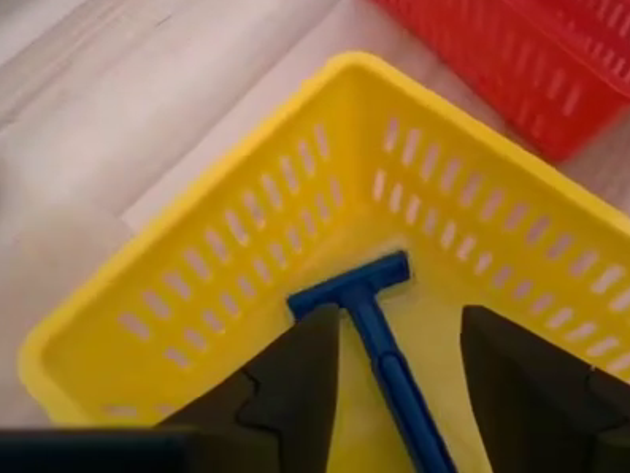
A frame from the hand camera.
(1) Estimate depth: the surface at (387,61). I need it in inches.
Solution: 8.4
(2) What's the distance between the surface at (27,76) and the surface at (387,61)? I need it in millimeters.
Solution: 148
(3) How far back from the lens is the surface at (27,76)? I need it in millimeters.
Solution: 220
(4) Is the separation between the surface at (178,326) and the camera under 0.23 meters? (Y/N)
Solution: Y
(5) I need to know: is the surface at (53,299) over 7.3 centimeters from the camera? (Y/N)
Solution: Y
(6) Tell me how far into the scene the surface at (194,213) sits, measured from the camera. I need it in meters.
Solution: 0.126
